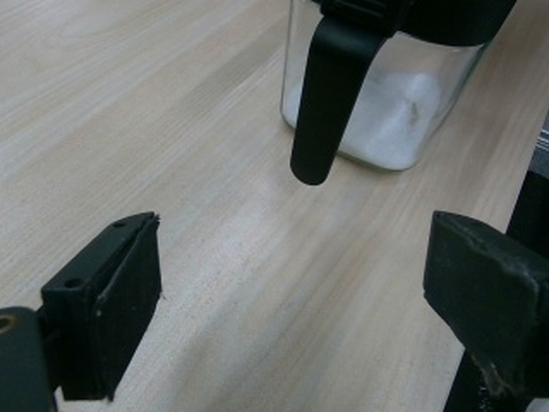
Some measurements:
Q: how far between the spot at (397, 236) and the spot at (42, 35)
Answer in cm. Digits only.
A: 23.4
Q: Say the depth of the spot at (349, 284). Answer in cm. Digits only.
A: 14.4
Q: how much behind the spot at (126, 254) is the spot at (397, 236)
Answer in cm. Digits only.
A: 8.1
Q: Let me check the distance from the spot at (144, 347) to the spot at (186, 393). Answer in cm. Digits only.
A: 2.1
